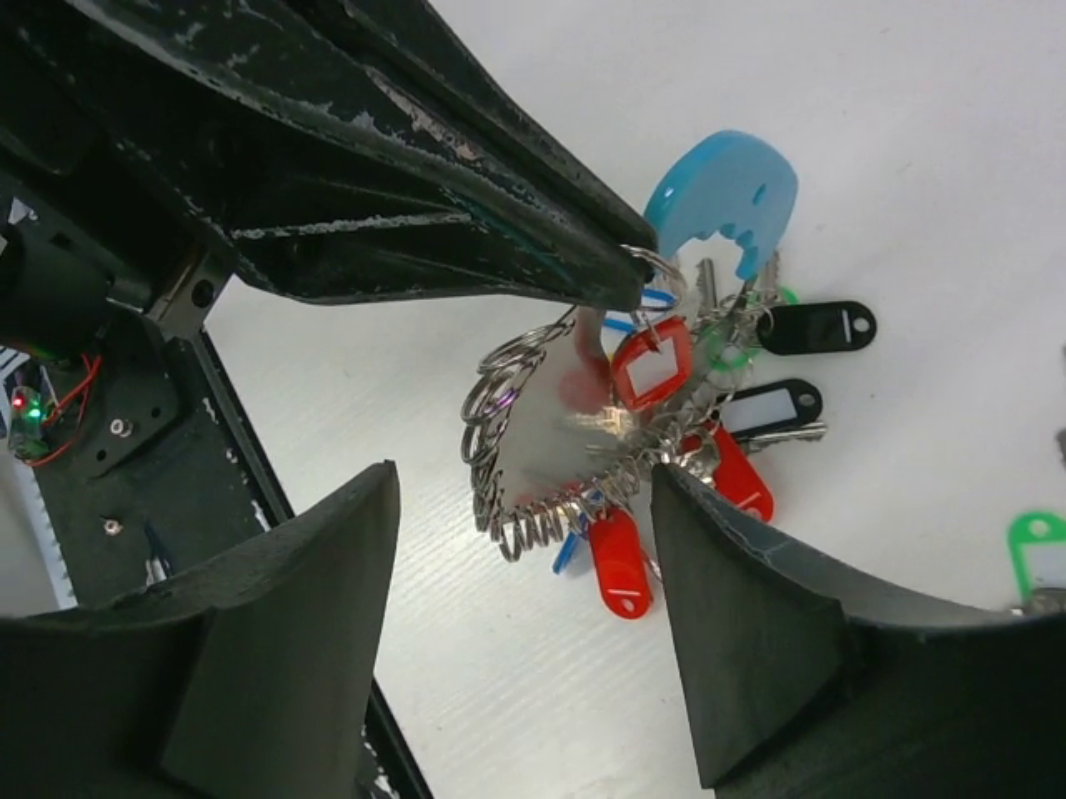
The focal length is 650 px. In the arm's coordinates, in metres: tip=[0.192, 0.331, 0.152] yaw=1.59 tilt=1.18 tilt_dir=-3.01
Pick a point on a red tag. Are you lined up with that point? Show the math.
Red tag: at (612, 533)
Spot straight below the gripper: (545, 487)
Gap right in the picture ≈ 0.002 m
Gap up in the picture ≈ -0.004 m
Picture right, in the arm's axes = (cos(yaw), sin(yaw)) = (cos(1.59), sin(1.59)) = (-0.019, 1.000)
Picture up, in the arm's axes = (-sin(yaw), cos(yaw)) = (-1.000, -0.019)
Move = gap right × picture right + gap up × picture up = 0.002 × (-0.019, 1.000) + (-0.004) × (-1.000, -0.019) = (0.004, 0.002) m
Goal = tip + move = (0.192, 0.331) + (0.004, 0.002) = (0.196, 0.333) m
Length of the move = √(0.004² + 0.002²) = 0.004 m
Lined up (within 0.02 m)? 0.004 < 0.02, so yes
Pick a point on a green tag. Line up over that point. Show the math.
Green tag: at (1038, 533)
Spot straight below the gripper: (545, 487)
Gap right in the picture ≈ 0.158 m
Gap up in the picture ≈ -0.007 m
Picture right, in the arm's axes = (cos(yaw), sin(yaw)) = (cos(1.59), sin(1.59)) = (-0.019, 1.000)
Picture up, in the arm's axes = (-sin(yaw), cos(yaw)) = (-1.000, -0.019)
Move = gap right × picture right + gap up × picture up = 0.158 × (-0.019, 1.000) + (-0.007) × (-1.000, -0.019) = (0.004, 0.158) m
Goal = tip + move = (0.192, 0.331) + (0.004, 0.158) = (0.196, 0.489) m
Length of the move = √(0.004² + 0.158²) = 0.158 m
Lined up before the move (within 0.02 m)? 0.158 ≥ 0.02, so no
